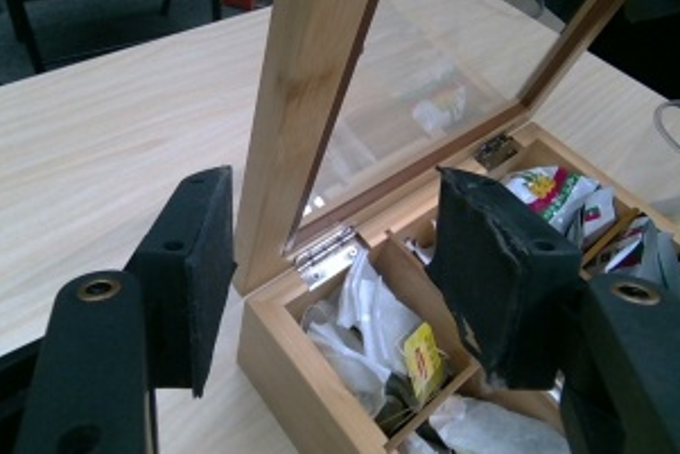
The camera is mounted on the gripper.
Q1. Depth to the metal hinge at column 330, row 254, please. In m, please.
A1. 0.235 metres

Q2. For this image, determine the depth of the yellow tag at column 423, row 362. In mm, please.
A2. 220 millimetres

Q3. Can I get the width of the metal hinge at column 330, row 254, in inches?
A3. 0.7 inches

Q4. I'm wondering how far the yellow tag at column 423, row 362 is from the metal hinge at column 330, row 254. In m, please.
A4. 0.064 metres

